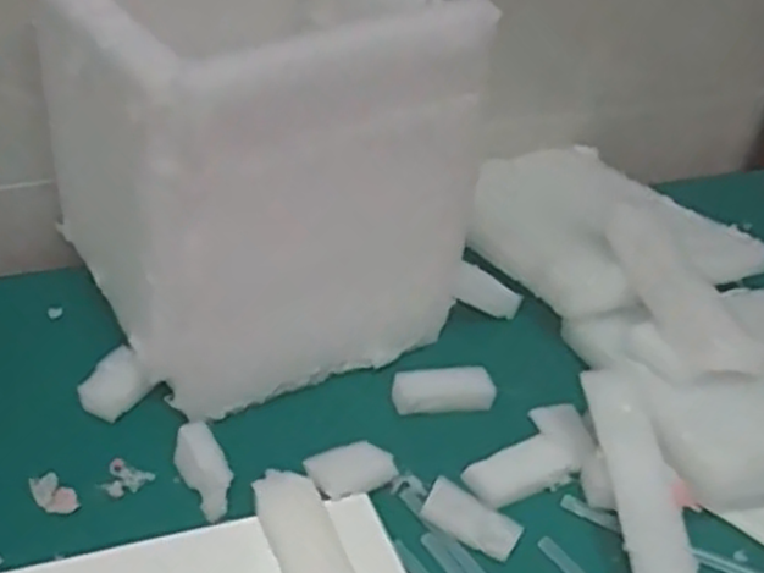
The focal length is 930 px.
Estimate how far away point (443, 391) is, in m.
0.60
